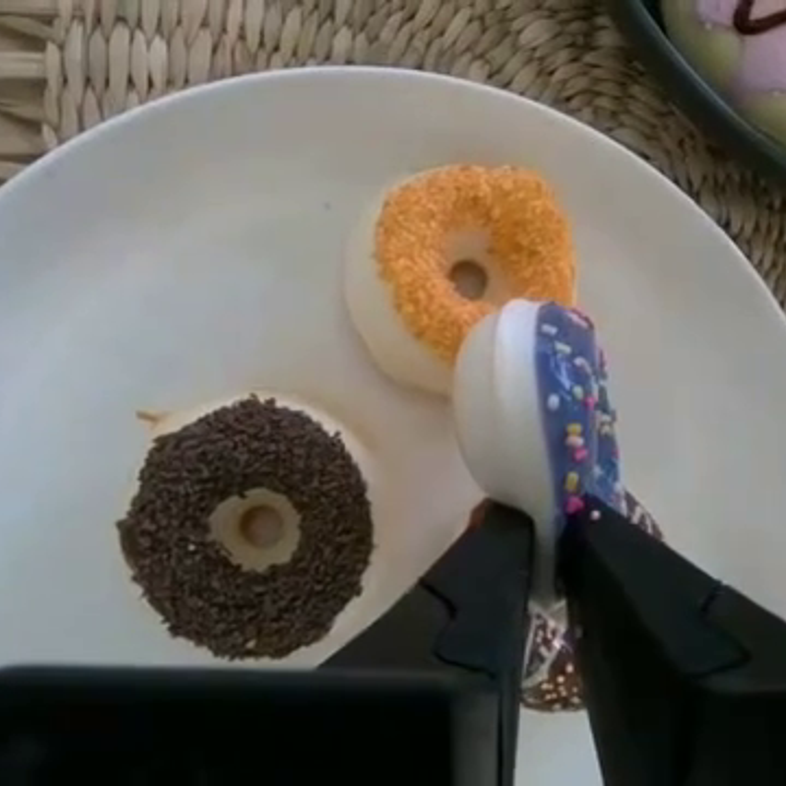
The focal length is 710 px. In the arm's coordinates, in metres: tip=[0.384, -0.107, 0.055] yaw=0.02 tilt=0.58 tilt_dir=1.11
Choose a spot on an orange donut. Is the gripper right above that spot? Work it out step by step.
Orange donut: at (455, 260)
Spot straight below the gripper: (438, 521)
Offset right in the picture ~ -0.004 m
Offset up in the picture ~ 0.050 m
Picture right, in the arm's axes = (cos(yaw), sin(yaw)) = (cos(0.02), sin(0.02)) = (1.000, 0.020)
Picture up, in the arm's axes = (-sin(yaw), cos(yaw)) = (-0.020, 1.000)
Move = offset right * picture right + offset up * picture up = -0.004 * (1.000, 0.020) + 0.050 * (-0.020, 1.000) = (-0.005, 0.050) m
Target = tip + move = (0.384, -0.107) + (-0.005, 0.050) = (0.379, -0.057) m
Distance to move = sqrt((-0.005)**2 + 0.050**2) = 0.050 m
Lined up (within 0.02 m)? 0.050 >= 0.02, so no
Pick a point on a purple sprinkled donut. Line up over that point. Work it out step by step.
Purple sprinkled donut: at (542, 415)
Spot straight below the gripper: (438, 521)
Offset right in the picture ~ -0.004 m
Offset up in the picture ~ 0.015 m
Picture right, in the arm's axes = (cos(yaw), sin(yaw)) = (cos(0.02), sin(0.02)) = (1.000, 0.020)
Picture up, in the arm's axes = (-sin(yaw), cos(yaw)) = (-0.020, 1.000)
Move = offset right * picture right + offset up * picture up = -0.004 * (1.000, 0.020) + 0.015 * (-0.020, 1.000) = (-0.004, 0.015) m
Target = tip + move = (0.384, -0.107) + (-0.004, 0.015) = (0.380, -0.092) m
Distance to move = sqrt((-0.004)**2 + 0.015**2) = 0.016 m
Lined up already (within 0.02 m)? 0.016 < 0.02, so yes
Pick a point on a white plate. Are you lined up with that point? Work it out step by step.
White plate: at (12, 328)
Spot straight below the gripper: (438, 521)
Offset right in the picture ~ -0.082 m
Offset up in the picture ~ 0.034 m
Picture right, in the arm's axes = (cos(yaw), sin(yaw)) = (cos(0.02), sin(0.02)) = (1.000, 0.020)
Picture up, in the arm's axes = (-sin(yaw), cos(yaw)) = (-0.020, 1.000)
Move = offset right * picture right + offset up * picture up = -0.082 * (1.000, 0.020) + 0.034 * (-0.020, 1.000) = (-0.083, 0.032) m
Target = tip + move = (0.384, -0.107) + (-0.083, 0.032) = (0.301, -0.075) m
Distance to move = sqrt((-0.083)**2 + 0.032**2) = 0.089 m
Lined up (within 0.02 m)? 0.089 >= 0.02, so no
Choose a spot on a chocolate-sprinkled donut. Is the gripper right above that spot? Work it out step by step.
Chocolate-sprinkled donut: at (243, 525)
Spot straight below the gripper: (438, 521)
Offset right in the picture ~ -0.042 m
Offset up in the picture ~ 0.000 m
Picture right, in the arm's axes = (cos(yaw), sin(yaw)) = (cos(0.02), sin(0.02)) = (1.000, 0.020)
Picture up, in the arm's axes = (-sin(yaw), cos(yaw)) = (-0.020, 1.000)
Move = offset right * picture right + offset up * picture up = -0.042 * (1.000, 0.020) + 0.000 * (-0.020, 1.000) = (-0.042, -0.001) m
Target = tip + move = (0.384, -0.107) + (-0.042, -0.001) = (0.342, -0.108) m
Distance to move = sqrt((-0.042)**2 + (-0.001)**2) = 0.042 m
Lined up (within 0.02 m)? 0.042 >= 0.02, so no
